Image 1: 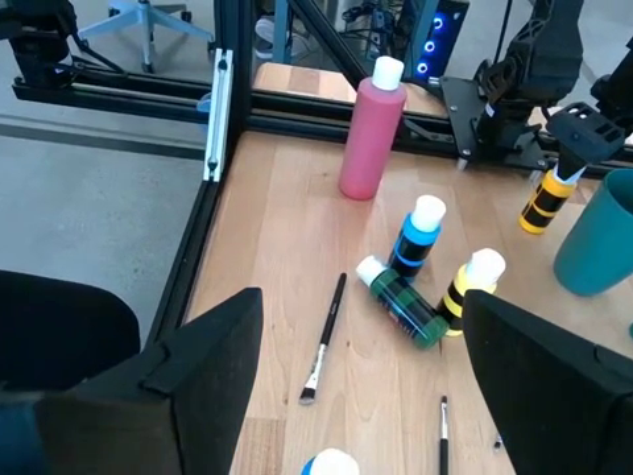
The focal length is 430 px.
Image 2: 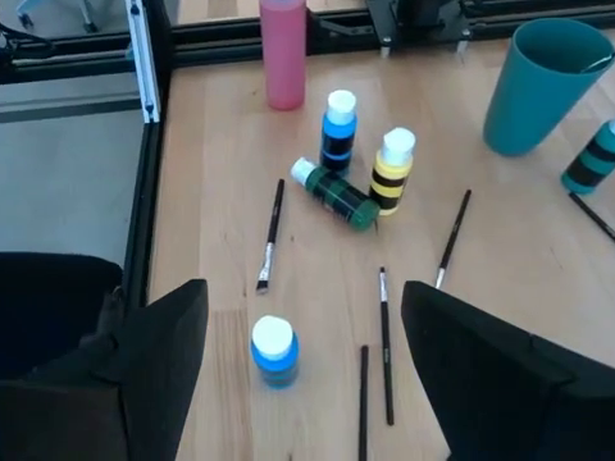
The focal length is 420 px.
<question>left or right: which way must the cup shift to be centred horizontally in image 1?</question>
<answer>left</answer>
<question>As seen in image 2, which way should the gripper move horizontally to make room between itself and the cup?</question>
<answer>left</answer>
